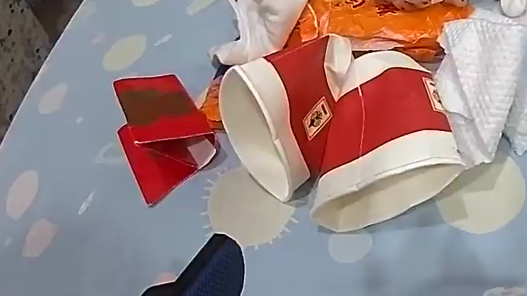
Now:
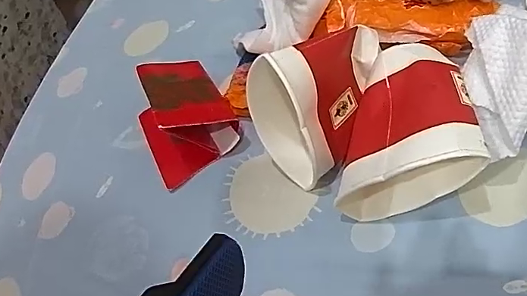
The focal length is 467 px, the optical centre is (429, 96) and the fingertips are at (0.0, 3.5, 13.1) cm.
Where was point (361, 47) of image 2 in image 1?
[333, 56]
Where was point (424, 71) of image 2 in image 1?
[396, 78]
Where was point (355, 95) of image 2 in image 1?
[329, 105]
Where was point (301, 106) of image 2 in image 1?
[273, 118]
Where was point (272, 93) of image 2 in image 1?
[244, 105]
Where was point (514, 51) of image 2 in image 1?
[486, 56]
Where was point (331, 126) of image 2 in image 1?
[306, 136]
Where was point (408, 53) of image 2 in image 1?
[380, 61]
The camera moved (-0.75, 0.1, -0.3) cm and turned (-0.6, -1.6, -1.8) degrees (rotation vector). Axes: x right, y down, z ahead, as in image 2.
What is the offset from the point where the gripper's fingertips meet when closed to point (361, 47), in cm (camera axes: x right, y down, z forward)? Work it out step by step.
Match in image 1: (333, 56)
Lens distortion: too large to triangulate
Depth by eye ≈ 28.5 cm
Right of the camera = (x − centre x) × depth ÷ focal length = (361 − 429) × 28.5 ÷ 467 = -4.1 cm
Down from the camera = (y − centre y) × depth ÷ focal length = (47 − 96) × 28.5 ÷ 467 = -3.0 cm
From the fingertips = (right, down, depth) − fingertips = (-4.1, -3.0, 28.5) − (0.0, 3.5, 13.1) = (-4.1, -6.5, 15.4) cm
Is that point where the fingertips would close? no
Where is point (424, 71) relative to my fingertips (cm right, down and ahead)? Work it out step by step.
Match in image 1: (396, 78)
Lens distortion: small
With the camera's turn undone = (396, 78) rotated by (0.6, 1.6, 1.8) degrees = (410, 72)
Shift in x = 410 − 424 = -14 px
Pixels from centre = 410 − 429 = -19 px
Depth = (focal length × move right − pixels from centre × move ahead) ÷ shift = (467 × (-0.75) − (-19) × (-0.3)) ÷ (-14) = (-350.25 − 5.7) ÷ (-14) = -355.95 ÷ (-14) = 25.4 cm
Right of the camera = (x − centre x) × depth ÷ focal length = (424 − 429) × 25.4 ÷ 467 = -0.3 cm
Down from the camera = (y − centre y) × depth ÷ focal length = (71 − 96) × 25.4 ÷ 467 = -1.4 cm
From the fingertips = (right, down, depth) − fingertips = (-0.3, -1.4, 25.4) − (0.0, 3.5, 13.1) = (-0.3, -4.9, 12.3) cm
Is that point where the fingertips would close? no
